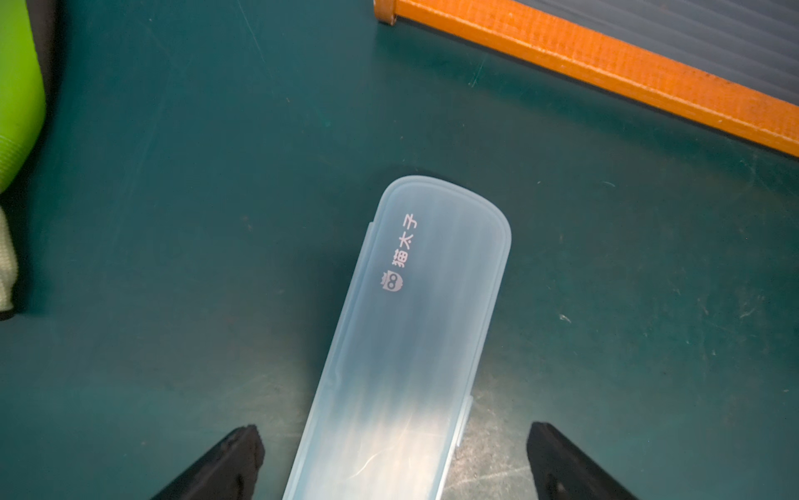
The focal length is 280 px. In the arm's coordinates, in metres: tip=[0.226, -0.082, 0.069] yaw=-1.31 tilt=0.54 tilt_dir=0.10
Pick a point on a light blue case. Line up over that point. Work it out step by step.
Light blue case: pixel (415, 329)
Spot straight below the gripper: (384, 375)
Offset right in the image ≈ 0.018 m
Offset up in the image ≈ 0.023 m
Image right, in the arm's axes = (cos(yaw), sin(yaw)) = (cos(-1.31), sin(-1.31)) = (0.258, -0.966)
Image up, in the arm's axes = (-sin(yaw), cos(yaw)) = (0.966, 0.258)
Move = offset right × image right + offset up × image up = 0.018 × (0.258, -0.966) + 0.023 × (0.966, 0.258) = (0.027, -0.011) m
Goal = tip + move = (0.226, -0.082) + (0.027, -0.011) = (0.253, -0.093) m
Distance to move = √(0.027² + (-0.011)²) = 0.029 m
Already lined up (within 0.02 m)? 0.029 ≥ 0.02, so no
